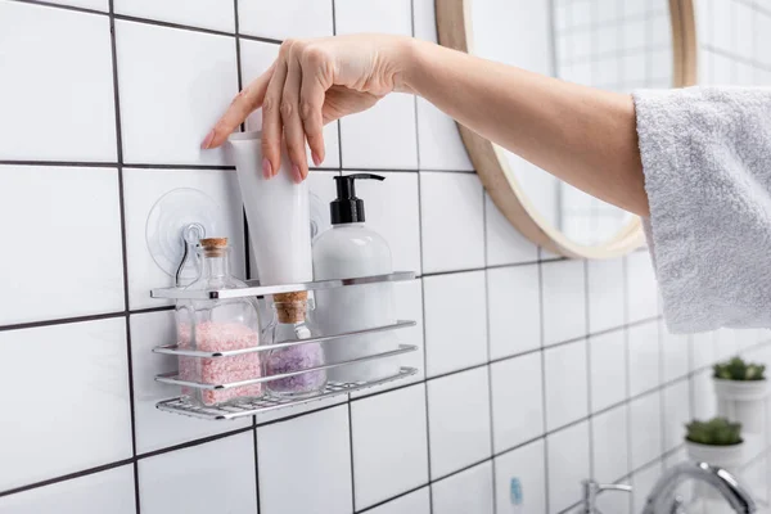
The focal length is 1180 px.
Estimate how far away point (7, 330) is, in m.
0.942
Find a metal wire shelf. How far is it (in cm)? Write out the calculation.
Location: (276, 289)
Endpoints: (153, 297), (413, 276)
Span in the image = √((413 − 153)² + (297 − 276)²) = 261 px
Actual span ≈ 21.3 cm
Distance = focal length × actual span ÷ span in the image = 1180 × 21.3 ÷ 261 = 96.3 cm
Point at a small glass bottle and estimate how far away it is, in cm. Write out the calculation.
Location: (217, 332)
Endpoints: (212, 238), (222, 402)
Span in the image = √((222 − 212)² + (402 − 238)²) = 164 px
Actual span ≈ 13.9 cm
Distance = focal length × actual span ÷ span in the image = 1180 × 13.9 ÷ 164 = 100.0 cm
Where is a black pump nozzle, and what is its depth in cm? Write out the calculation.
Location: (348, 199)
Endpoints: (338, 224), (359, 174)
Span in the image = √((359 − 338)² + (224 − 174)²) = 54 px
Actual span ≈ 4.9 cm
Distance = focal length × actual span ÷ span in the image = 1180 × 4.9 ÷ 54 = 107.1 cm
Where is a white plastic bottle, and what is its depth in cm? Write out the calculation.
Location: (355, 300)
Endpoints: (345, 176), (363, 379)
Span in the image = √((363 − 345)² + (379 − 176)²) = 204 px
Actual span ≈ 18.5 cm
Distance = focal length × actual span ÷ span in the image = 1180 × 18.5 ÷ 204 = 107.0 cm
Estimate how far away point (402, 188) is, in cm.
124.3
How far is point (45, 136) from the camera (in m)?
0.959
